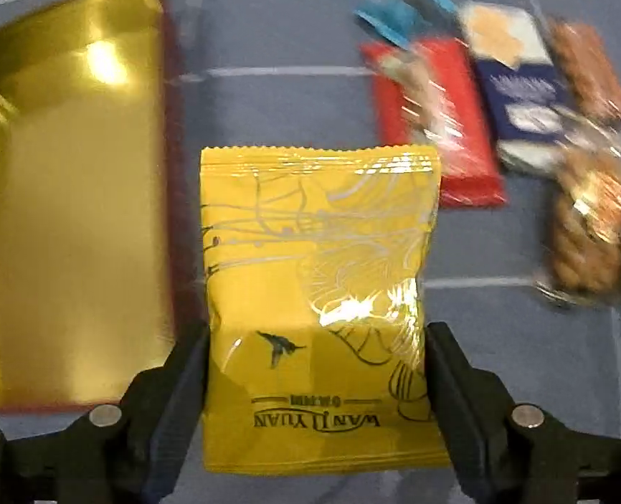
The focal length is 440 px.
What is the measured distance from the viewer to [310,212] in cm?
11.1

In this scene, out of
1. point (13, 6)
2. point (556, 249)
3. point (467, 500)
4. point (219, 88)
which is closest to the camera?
point (467, 500)

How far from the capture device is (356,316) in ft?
0.333

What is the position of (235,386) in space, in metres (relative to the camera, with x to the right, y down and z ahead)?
(-0.018, 0.032, 0.101)

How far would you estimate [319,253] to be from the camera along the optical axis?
0.107 m

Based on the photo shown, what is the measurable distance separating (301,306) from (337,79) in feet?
0.572

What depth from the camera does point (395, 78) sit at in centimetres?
21.4

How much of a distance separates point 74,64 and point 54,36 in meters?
0.026

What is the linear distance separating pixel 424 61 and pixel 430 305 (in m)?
0.122

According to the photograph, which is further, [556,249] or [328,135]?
[328,135]

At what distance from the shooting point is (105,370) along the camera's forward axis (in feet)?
0.639

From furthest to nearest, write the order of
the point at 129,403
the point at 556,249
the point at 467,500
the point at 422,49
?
the point at 422,49 > the point at 556,249 > the point at 467,500 > the point at 129,403

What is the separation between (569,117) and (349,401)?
19.5 cm

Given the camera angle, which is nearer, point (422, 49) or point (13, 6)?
point (422, 49)

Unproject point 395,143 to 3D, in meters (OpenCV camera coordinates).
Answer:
(0.042, -0.053, 0.209)

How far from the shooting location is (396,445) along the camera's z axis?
3.89 inches

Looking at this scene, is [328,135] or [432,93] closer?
[432,93]

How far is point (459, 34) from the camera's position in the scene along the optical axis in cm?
24.3

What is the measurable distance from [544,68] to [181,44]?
226 millimetres

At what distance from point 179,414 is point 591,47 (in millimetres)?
294

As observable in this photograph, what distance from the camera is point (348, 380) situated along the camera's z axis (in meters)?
0.100

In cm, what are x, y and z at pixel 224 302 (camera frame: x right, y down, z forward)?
(-2.1, 1.2, 10.5)

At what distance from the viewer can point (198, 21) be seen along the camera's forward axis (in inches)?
10.09
